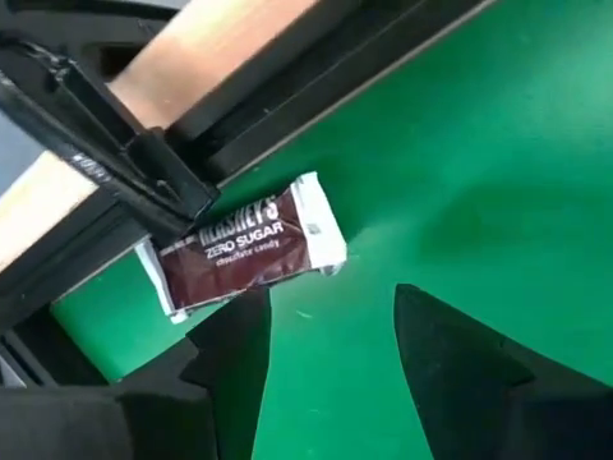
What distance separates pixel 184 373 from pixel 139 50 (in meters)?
0.11

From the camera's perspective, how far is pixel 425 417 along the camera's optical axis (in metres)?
0.09

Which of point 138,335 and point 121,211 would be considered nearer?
point 121,211

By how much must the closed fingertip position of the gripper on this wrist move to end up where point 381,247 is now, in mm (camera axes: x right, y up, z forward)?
(14, 15, 17)

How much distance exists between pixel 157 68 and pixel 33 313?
128mm

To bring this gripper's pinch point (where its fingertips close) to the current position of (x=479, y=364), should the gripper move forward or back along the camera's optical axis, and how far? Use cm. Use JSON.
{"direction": "back", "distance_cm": 4.3}

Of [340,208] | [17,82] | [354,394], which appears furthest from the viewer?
[354,394]

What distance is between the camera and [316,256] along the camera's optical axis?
118 millimetres

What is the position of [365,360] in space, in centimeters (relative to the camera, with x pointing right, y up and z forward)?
(2.1, -4.6, 14.4)

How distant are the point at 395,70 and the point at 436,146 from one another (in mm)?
22

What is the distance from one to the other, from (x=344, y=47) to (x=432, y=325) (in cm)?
6.7

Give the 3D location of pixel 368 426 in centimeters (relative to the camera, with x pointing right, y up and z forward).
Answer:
(2.3, -7.4, 15.5)

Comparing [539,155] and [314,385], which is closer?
[539,155]

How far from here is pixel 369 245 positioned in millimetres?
127

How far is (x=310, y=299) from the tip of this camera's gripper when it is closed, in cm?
3.2

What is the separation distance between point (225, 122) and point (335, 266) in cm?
5.0

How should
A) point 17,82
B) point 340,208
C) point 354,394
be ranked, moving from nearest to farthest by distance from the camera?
point 17,82
point 340,208
point 354,394

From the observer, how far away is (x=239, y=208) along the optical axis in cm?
12.6

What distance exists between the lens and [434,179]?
0.11 metres

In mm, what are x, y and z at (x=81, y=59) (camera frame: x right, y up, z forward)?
(-60, 45, 109)

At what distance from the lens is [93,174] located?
0.10 m

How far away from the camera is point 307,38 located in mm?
99

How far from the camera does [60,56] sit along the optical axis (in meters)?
0.10

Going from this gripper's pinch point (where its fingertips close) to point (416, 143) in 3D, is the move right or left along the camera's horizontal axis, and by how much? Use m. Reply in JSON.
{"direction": "right", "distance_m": 0.021}

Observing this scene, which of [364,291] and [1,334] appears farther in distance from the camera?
[1,334]

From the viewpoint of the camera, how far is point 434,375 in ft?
0.27

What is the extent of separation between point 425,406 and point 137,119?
0.10 meters
